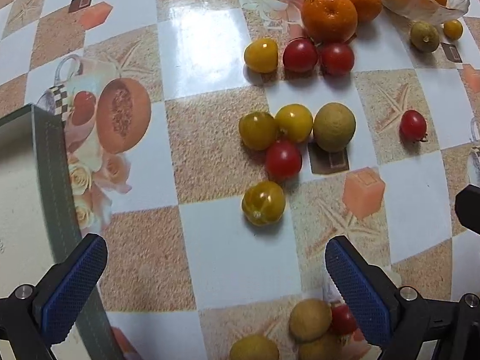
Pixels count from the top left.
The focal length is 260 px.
To fit around the red cherry tomato at (284,159), the fingers should spread 2.0 centimeters.
The yellow cherry tomato at (262,205) has a width of 2.3 centimeters.
From the lens, the tan round fruit at (310,320) is about 11.6 centimeters away.
Measured from the camera, the red cherry tomato at (284,159) is 13.4 centimeters away.
Measured point to point, the yellow cherry tomato at (262,205) and the red cherry tomato at (284,159) are 2.6 centimeters apart.
Measured from the camera, the yellow cherry tomato at (262,205) is 13.0 centimeters away.
